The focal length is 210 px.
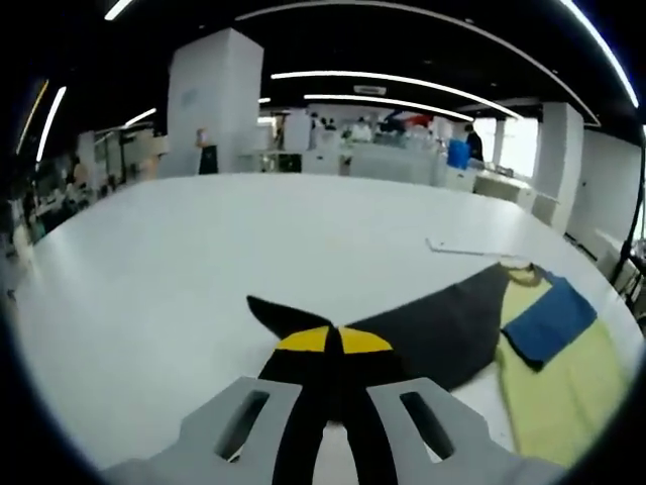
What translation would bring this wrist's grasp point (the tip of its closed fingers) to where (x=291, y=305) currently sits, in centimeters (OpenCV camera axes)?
(-4.8, 3.2, 12.9)

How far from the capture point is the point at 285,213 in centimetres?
52.6

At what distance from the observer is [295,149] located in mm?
2205

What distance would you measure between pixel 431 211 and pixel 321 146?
1939mm

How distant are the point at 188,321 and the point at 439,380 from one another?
28.8 centimetres

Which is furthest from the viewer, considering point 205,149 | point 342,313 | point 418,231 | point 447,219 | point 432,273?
point 205,149

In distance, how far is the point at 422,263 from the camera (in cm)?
34.8

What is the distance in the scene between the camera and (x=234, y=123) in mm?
2236

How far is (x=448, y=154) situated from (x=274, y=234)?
8.842 ft

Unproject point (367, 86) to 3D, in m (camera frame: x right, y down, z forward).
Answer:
(1.068, -4.504, 5.125)

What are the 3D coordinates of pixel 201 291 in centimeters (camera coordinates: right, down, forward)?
(-18.5, 7.5, 25.8)

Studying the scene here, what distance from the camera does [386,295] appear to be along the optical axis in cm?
27.4

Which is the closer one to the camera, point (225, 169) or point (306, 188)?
point (306, 188)

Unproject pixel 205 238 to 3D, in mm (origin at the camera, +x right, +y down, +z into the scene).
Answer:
(-265, 0, 395)

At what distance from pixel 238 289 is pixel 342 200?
446 mm

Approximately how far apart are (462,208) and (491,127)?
6280 millimetres

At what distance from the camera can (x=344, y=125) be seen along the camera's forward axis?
5857mm

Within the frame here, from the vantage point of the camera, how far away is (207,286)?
0.884ft

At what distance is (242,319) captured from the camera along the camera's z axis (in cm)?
22.5

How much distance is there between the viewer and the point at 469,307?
0.24 metres

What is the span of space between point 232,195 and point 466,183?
2418 mm

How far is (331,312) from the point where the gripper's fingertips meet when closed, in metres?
0.13

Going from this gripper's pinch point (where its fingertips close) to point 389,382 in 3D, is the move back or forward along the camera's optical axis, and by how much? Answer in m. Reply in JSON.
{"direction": "back", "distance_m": 0.061}

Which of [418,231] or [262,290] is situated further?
[418,231]

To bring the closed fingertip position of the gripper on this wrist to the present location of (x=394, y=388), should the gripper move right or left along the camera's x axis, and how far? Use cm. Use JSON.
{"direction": "right", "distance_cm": 2.4}

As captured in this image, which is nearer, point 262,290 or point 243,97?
point 262,290

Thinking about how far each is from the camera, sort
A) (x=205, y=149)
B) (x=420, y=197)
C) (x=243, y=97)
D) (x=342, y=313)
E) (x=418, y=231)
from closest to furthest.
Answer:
(x=342, y=313) < (x=418, y=231) < (x=420, y=197) < (x=205, y=149) < (x=243, y=97)
